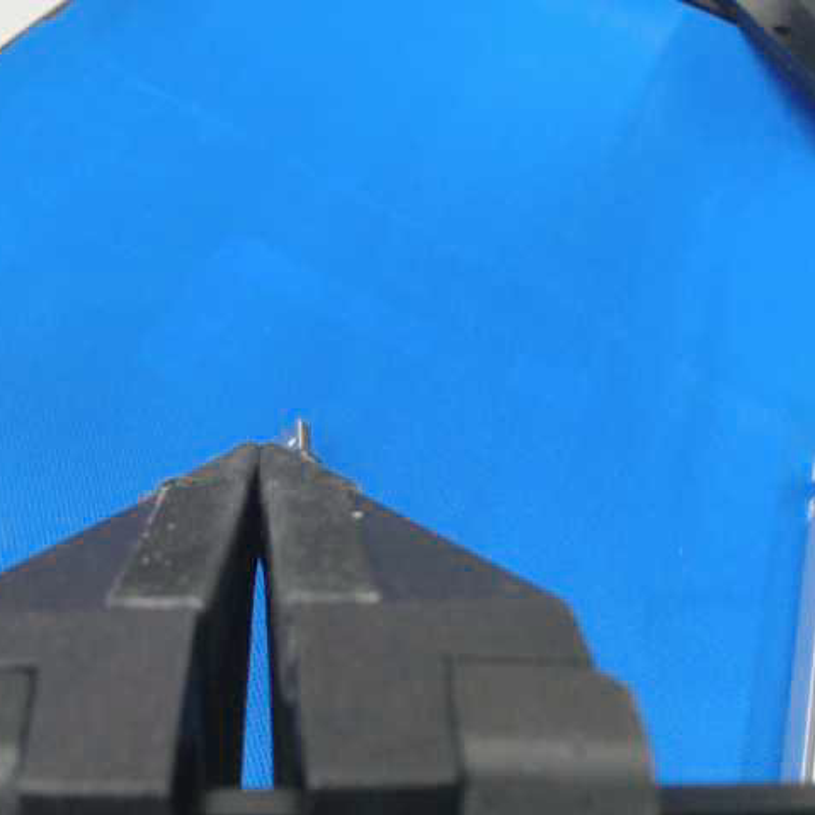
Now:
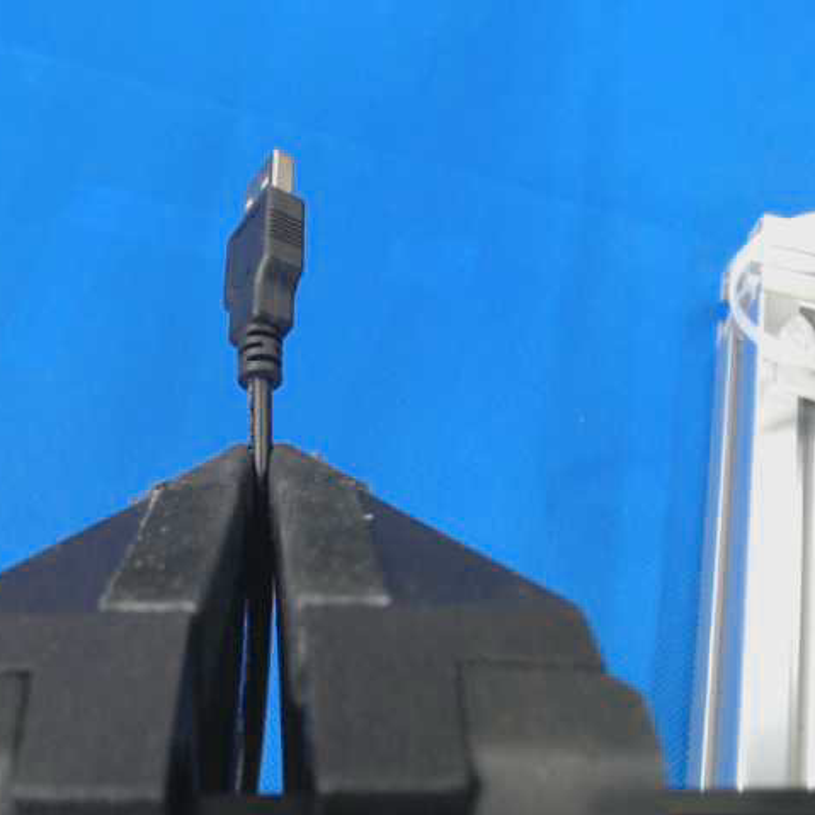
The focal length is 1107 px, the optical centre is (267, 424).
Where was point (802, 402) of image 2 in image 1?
out of view
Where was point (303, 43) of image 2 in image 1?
[453, 176]
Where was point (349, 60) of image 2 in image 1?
[492, 200]
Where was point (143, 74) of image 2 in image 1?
[307, 161]
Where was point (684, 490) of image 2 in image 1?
[770, 639]
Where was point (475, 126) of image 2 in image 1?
[599, 282]
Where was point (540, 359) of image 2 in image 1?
[643, 489]
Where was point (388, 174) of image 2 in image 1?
[518, 299]
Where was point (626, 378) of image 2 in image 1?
[722, 526]
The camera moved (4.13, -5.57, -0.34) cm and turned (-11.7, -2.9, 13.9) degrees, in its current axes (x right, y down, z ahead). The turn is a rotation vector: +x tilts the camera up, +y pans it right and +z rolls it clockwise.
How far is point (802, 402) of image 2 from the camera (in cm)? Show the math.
Match in image 1: out of view, so can't triangulate
Estimated depth ≈ 28.4 cm
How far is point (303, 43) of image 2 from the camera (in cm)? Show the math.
Match in image 1: (453, 176)
Lens distortion: small
With the camera's turn undone = (453, 176) rotated by (11.7, 2.9, -13.9) degrees = (427, -127)
Disparity in y = -127 − 43 = -170 px
Pixels from centre = -127 − 424 = -551 px
Depth = (focal length × move down − pixels from centre × move ahead) ÷ disparity = (1107 × (-5.57) − (-551) × (-0.34)) ÷ (-170) = (-6165.99 − 187.34) ÷ (-170) = -6353.33 ÷ (-170) = 37.4 cm
